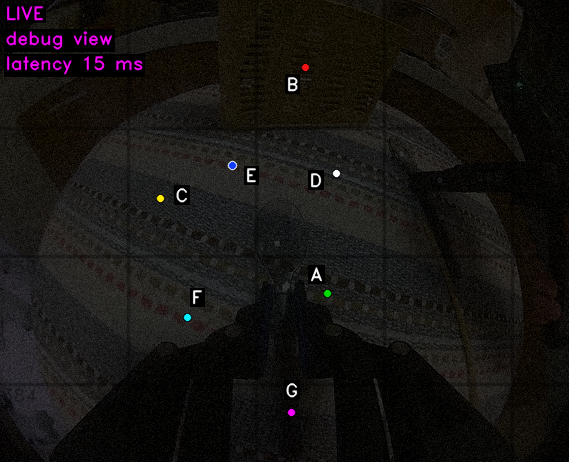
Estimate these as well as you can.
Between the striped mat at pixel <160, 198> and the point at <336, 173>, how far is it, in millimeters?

155

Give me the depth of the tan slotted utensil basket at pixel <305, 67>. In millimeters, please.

156

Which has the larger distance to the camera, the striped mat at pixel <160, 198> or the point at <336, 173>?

point at <336, 173>

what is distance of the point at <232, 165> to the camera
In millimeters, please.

181

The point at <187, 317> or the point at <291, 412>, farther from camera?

point at <187, 317>

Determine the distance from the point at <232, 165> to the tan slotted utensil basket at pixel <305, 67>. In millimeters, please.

115

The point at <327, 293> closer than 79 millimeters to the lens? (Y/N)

N

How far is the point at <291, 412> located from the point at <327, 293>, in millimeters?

78

